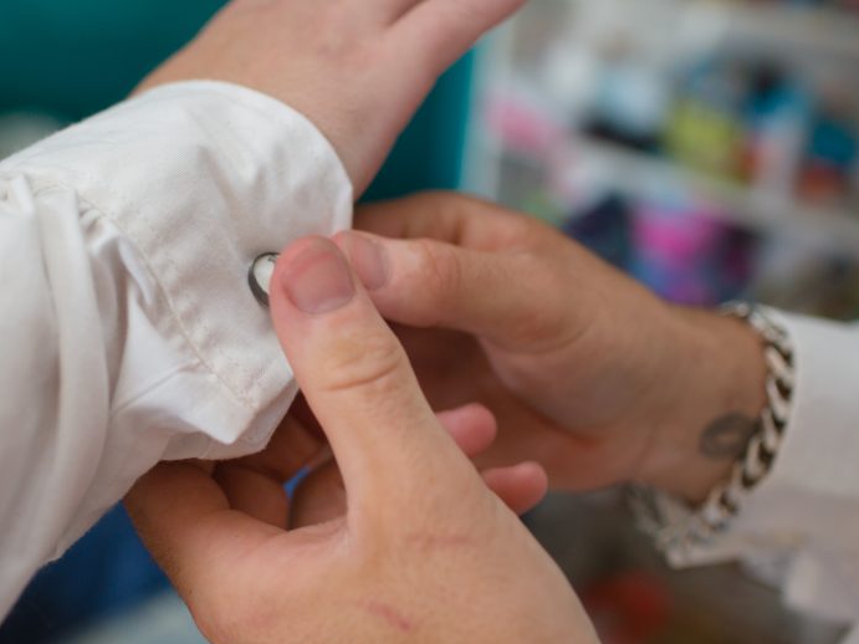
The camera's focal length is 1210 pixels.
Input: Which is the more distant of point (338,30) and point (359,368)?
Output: point (338,30)
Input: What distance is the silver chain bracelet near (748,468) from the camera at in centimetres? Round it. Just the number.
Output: 32
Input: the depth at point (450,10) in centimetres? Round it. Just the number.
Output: 28
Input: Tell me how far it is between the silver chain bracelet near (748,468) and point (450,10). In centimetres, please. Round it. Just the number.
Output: 15
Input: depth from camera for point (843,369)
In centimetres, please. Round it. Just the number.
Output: 32
